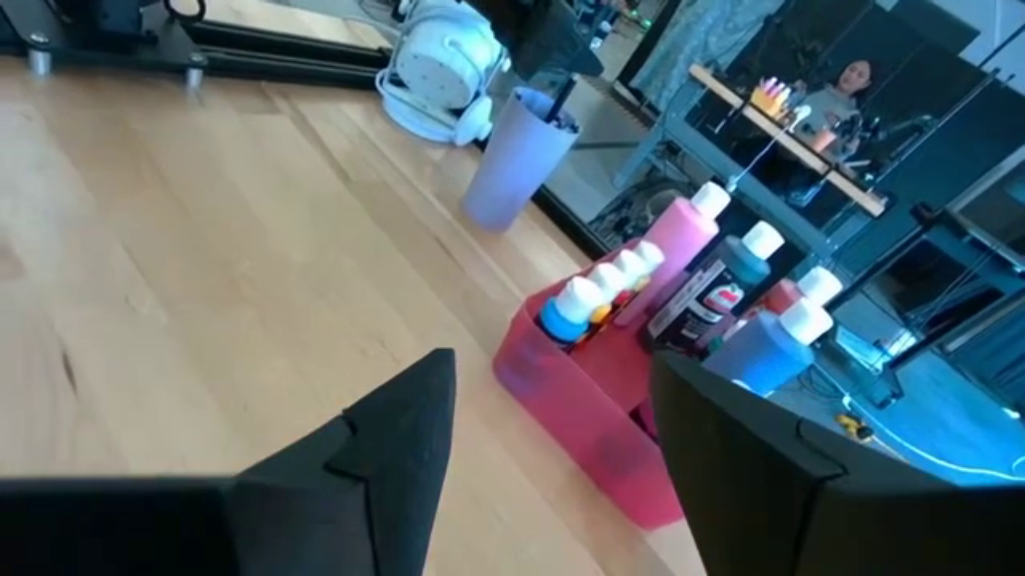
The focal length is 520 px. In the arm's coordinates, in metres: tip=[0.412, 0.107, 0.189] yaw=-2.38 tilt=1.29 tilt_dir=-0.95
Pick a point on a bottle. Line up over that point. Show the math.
Bottle: pixel (763, 357)
Where the gripper would land: below the picture
Offset right in the picture ≈ 0.237 m
Offset up in the picture ≈ 0.185 m
Picture right, in the arm's axes = (cos(yaw), sin(yaw)) = (cos(-2.38), sin(-2.38)) = (-0.724, -0.690)
Picture up, in the arm's axes = (-sin(yaw), cos(yaw)) = (0.690, -0.724)
Move = offset right × picture right + offset up × picture up = 0.237 × (-0.724, -0.690) + 0.185 × (0.690, -0.724) = (-0.044, -0.297) m
Target = tip + move = (0.412, 0.107) + (-0.044, -0.297) = (0.368, -0.190) m
Length of the move = √((-0.044)² + (-0.297)²) = 0.300 m
Already lined up (within 0.02 m)? 0.300 ≥ 0.02, so no
